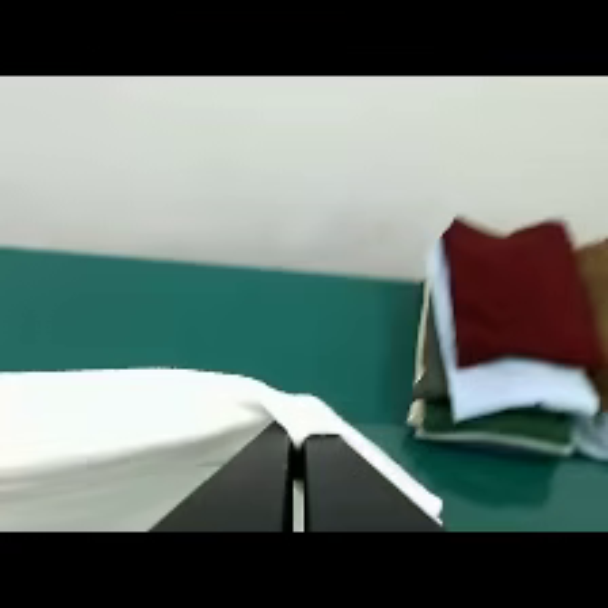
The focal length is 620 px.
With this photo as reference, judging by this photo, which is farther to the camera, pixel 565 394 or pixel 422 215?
pixel 422 215

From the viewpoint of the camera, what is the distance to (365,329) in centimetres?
94.7

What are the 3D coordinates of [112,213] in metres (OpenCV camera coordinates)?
(-0.245, -0.202, 1.008)

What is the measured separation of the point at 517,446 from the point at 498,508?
8.6 cm

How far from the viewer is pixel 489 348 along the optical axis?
77.0 cm

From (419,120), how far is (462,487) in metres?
0.54

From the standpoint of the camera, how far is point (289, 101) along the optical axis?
919mm

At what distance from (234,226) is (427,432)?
1.510 feet

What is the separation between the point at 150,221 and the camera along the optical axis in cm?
101.9

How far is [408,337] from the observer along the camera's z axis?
3.091 feet

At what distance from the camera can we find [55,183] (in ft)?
3.21

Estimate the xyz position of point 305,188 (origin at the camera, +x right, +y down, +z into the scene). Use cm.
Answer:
(6.7, -23.9, 99.7)

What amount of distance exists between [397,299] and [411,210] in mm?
156

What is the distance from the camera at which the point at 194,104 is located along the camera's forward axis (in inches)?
36.04

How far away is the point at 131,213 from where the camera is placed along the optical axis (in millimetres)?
1010

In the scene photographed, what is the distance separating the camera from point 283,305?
966 mm

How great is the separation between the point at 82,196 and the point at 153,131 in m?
0.16

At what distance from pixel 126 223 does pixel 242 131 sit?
0.24m

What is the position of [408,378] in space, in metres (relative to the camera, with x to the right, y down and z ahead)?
(0.209, 0.059, 0.897)
